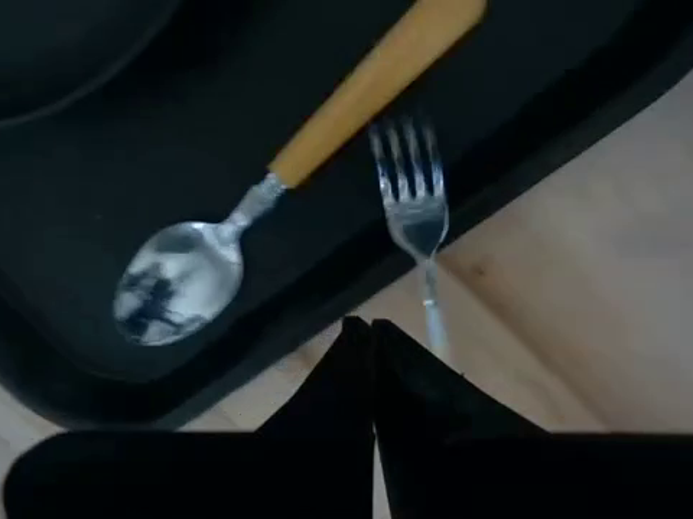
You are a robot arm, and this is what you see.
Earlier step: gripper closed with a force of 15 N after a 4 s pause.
Which is further off, the point at (472,206) or the spoon at (168,281)?
=> spoon at (168,281)
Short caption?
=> Gripper above cutlery and a tray
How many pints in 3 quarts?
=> 6 pints
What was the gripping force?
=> 15 N
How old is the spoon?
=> I can't tell the spoon's age from a photo.
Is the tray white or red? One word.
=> Black
What's the z-distance of the point at (90,127) from the camera (mm)? Number only.
=> 187
